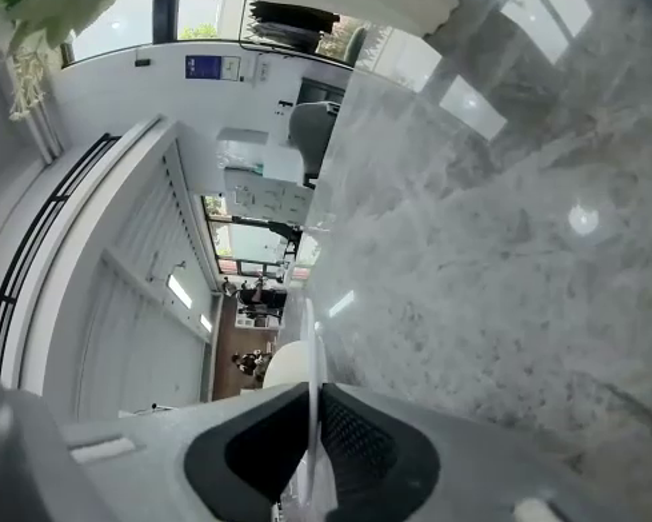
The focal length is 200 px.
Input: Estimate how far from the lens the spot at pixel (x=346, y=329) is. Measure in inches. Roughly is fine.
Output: 7
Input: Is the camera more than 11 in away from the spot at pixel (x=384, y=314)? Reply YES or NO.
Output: NO
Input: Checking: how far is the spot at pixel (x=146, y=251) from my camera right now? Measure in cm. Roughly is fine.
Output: 235
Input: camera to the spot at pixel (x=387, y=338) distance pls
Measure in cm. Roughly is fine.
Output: 11
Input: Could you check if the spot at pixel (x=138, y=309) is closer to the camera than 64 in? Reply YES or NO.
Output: NO
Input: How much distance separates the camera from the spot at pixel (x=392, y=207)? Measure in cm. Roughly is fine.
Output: 13
